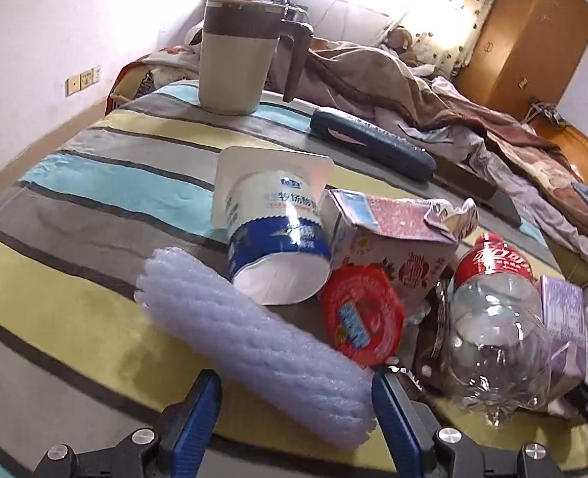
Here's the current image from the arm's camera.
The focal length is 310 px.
Prompt: How far off is the spot at (290, 44) from whoever took this picture?
Response: 662 mm

Prompt: How far off is the spot at (340, 375) from whoever took this picture?
Response: 106 mm

Prompt: Find the round red foil lid. Give the pixel, then the depth in mm.
Response: (361, 314), 132 mm

Prompt: Point to a pink milk carton.
Response: (396, 243)

